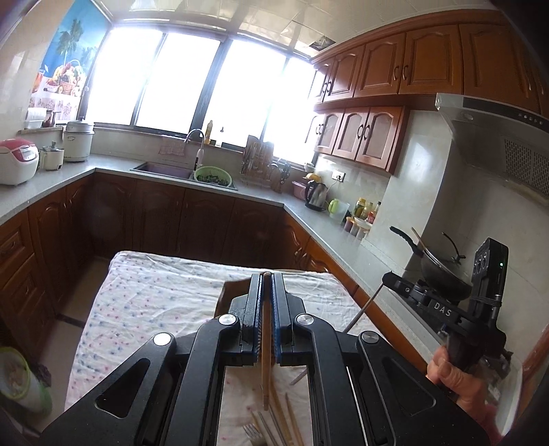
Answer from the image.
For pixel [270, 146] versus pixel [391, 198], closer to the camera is pixel [391, 198].
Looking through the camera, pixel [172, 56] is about 147 centimetres away.
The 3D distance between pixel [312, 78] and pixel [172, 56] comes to 145 centimetres.
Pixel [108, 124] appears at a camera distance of 151 centimetres.
